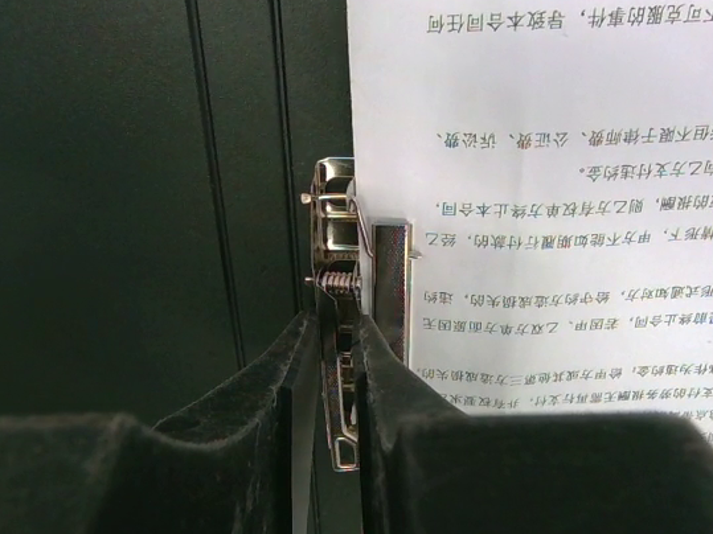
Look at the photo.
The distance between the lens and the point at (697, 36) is 114 millimetres.
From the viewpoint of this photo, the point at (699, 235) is 135 millimetres away.
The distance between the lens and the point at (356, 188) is 132 millimetres.
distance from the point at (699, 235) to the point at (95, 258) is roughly 166 millimetres
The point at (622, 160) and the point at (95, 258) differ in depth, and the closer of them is the point at (622, 160).
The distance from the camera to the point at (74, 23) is 122 millimetres.
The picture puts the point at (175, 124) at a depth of 131 millimetres.
